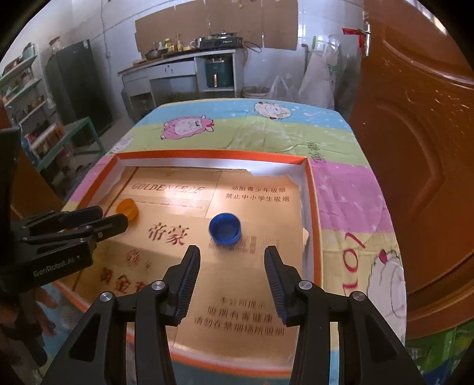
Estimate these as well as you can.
Question: Straight-line distance, the orange cap at (128,209) to the blue cap at (224,229) in metres? A rough figure will do. Leave out the unit.
Answer: 0.12

Question: How about the blue cap at (224,229), does it exceed 0.01 m across? Write 1 for yes and 0 for no.
Answer: 1

Question: Estimate the real-world distance between the cartoon sheep cloth at (266,130) and the kitchen counter at (177,63). Give it in metres. A rough figure will do. Leave out the unit.
Answer: 1.42

Question: depth of the blue cap at (224,229)
Give it in metres. A rough figure will do. Leave out the unit.
Answer: 0.18

Question: How far into the scene is the orange cap at (128,209), counting from the camera in metres? A rough figure will do. Leave out the unit.
Answer: 0.20

Question: ok so the cartoon sheep cloth at (266,130) and the kitchen counter at (177,63), which one is further away from the camera in this shot
Answer: kitchen counter

